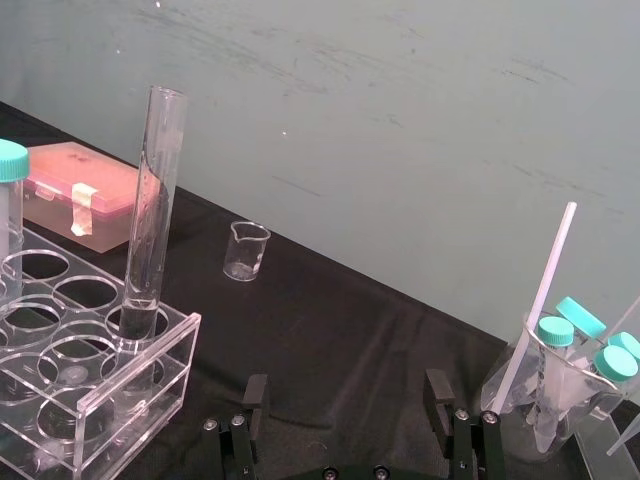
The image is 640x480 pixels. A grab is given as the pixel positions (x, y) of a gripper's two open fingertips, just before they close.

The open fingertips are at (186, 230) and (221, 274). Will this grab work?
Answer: No

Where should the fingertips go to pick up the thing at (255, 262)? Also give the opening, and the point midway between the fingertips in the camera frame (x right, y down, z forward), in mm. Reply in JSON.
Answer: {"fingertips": [[214, 248], [272, 263]], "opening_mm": 60, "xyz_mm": [-80, 10, 397]}

